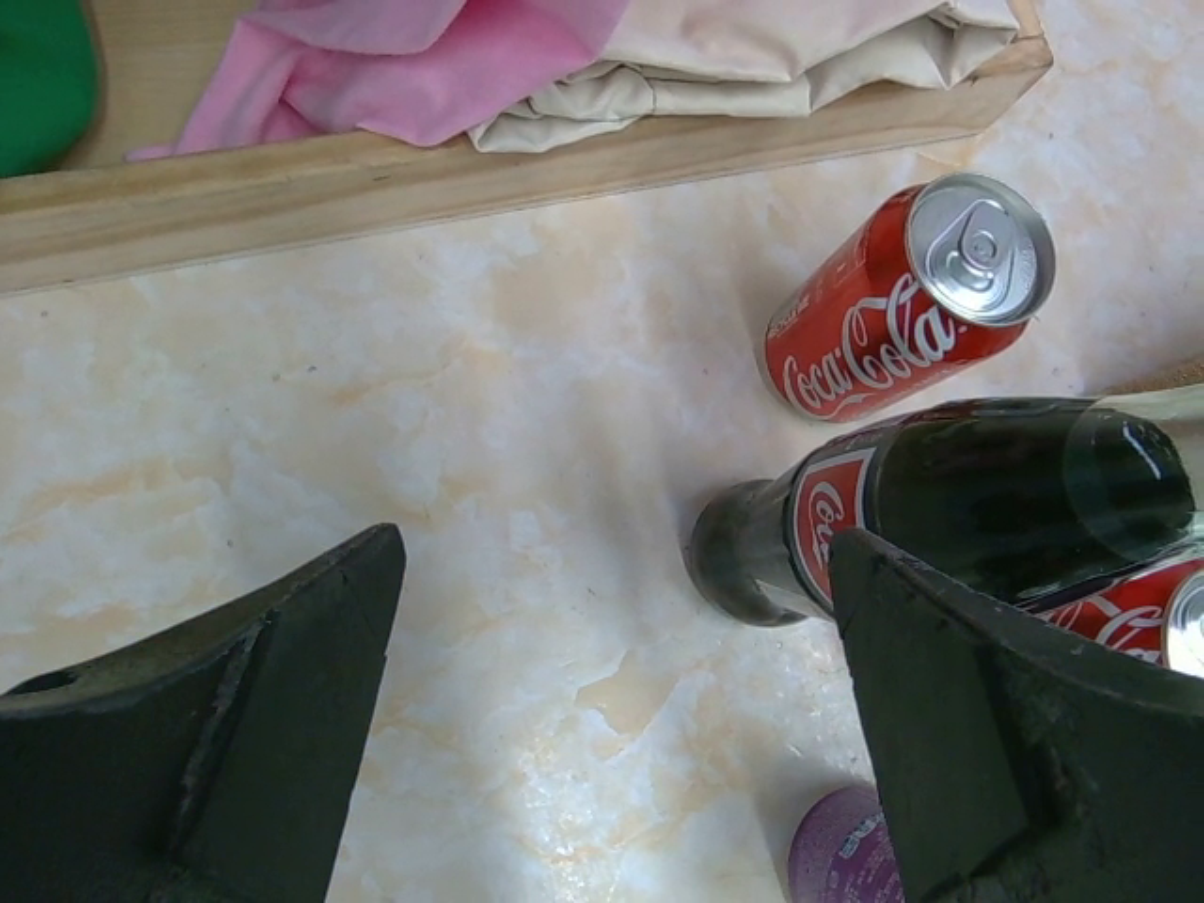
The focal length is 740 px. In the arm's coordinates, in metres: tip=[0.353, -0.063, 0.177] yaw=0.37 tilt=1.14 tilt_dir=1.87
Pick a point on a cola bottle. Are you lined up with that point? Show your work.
Cola bottle: at (941, 510)
Where the gripper would land, going straight down: (561, 601)
Error right in the image ≈ 0.071 m
Error up in the image ≈ 0.009 m
Image right, in the arm's axes = (cos(yaw), sin(yaw)) = (cos(0.37), sin(0.37)) = (0.932, 0.362)
Image up, in the arm's axes = (-sin(yaw), cos(yaw)) = (-0.362, 0.932)
Move = error right × image right + error up × image up = 0.071 × (0.932, 0.362) + 0.009 × (-0.362, 0.932) = (0.063, 0.034) m
Target = tip + move = (0.353, -0.063) + (0.063, 0.034) = (0.416, -0.029) m
Distance to move = √(0.063² + 0.034²) = 0.072 m
Lined up (within 0.02 m)? 0.072 ≥ 0.02, so no
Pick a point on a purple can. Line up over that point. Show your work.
Purple can: at (838, 856)
Where the gripper would land, going straight down: (561, 601)
Error right in the image ≈ 0.098 m
Error up in the image ≈ -0.092 m
Image right, in the arm's axes = (cos(yaw), sin(yaw)) = (cos(0.37), sin(0.37)) = (0.932, 0.362)
Image up, in the arm's axes = (-sin(yaw), cos(yaw)) = (-0.362, 0.932)
Move = error right × image right + error up × image up = 0.098 × (0.932, 0.362) + (-0.092) × (-0.362, 0.932) = (0.125, -0.050) m
Target = tip + move = (0.353, -0.063) + (0.125, -0.050) = (0.478, -0.113) m
Distance to move = √(0.125² + (-0.050)²) = 0.135 m
Lined up already (within 0.02 m)? 0.135 ≥ 0.02, so no
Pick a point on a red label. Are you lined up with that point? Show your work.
Red label: at (830, 512)
Where the gripper would land, going straight down: (561, 601)
Error right in the image ≈ 0.061 m
Error up in the image ≈ 0.015 m
Image right, in the arm's axes = (cos(yaw), sin(yaw)) = (cos(0.37), sin(0.37)) = (0.932, 0.362)
Image up, in the arm's axes = (-sin(yaw), cos(yaw)) = (-0.362, 0.932)
Move = error right × image right + error up × image up = 0.061 × (0.932, 0.362) + 0.015 × (-0.362, 0.932) = (0.051, 0.036) m
Target = tip + move = (0.353, -0.063) + (0.051, 0.036) = (0.404, -0.027) m
Distance to move = √(0.051² + 0.036²) = 0.062 m
Lined up (within 0.02 m)? 0.062 ≥ 0.02, so no
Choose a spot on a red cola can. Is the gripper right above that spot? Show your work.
Red cola can: at (902, 301)
Where the gripper would land, going straight down: (561, 601)
Error right in the image ≈ 0.102 m
Error up in the image ≈ 0.090 m
Image right, in the arm's axes = (cos(yaw), sin(yaw)) = (cos(0.37), sin(0.37)) = (0.932, 0.362)
Image up, in the arm's axes = (-sin(yaw), cos(yaw)) = (-0.362, 0.932)
Move = error right × image right + error up × image up = 0.102 × (0.932, 0.362) + 0.090 × (-0.362, 0.932) = (0.062, 0.121) m
Target = tip + move = (0.353, -0.063) + (0.062, 0.121) = (0.415, 0.058) m
Distance to move = √(0.062² + 0.121²) = 0.136 m
Lined up (within 0.02 m)? 0.136 ≥ 0.02, so no
